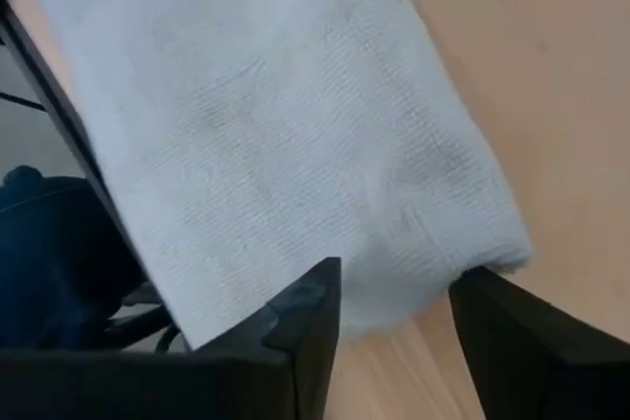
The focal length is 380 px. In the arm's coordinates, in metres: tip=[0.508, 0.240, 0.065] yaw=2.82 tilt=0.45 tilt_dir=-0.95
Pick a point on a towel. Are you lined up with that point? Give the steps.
Towel: at (482, 252)
Where the gripper would land: (440, 235)
Error right in the image ≈ 0.022 m
Error up in the image ≈ 0.004 m
Image right, in the arm's axes = (cos(yaw), sin(yaw)) = (cos(2.82), sin(2.82)) = (-0.949, 0.316)
Image up, in the arm's axes = (-sin(yaw), cos(yaw)) = (-0.316, -0.949)
Move = error right × image right + error up × image up = 0.022 × (-0.949, 0.316) + 0.004 × (-0.316, -0.949) = (-0.022, 0.003) m
New position = tip + move = (0.508, 0.240) + (-0.022, 0.003) = (0.486, 0.243) m
Distance to move = √((-0.022)² + 0.003²) = 0.022 m
Lined up (within 0.02 m)? 0.022 ≥ 0.02, so no
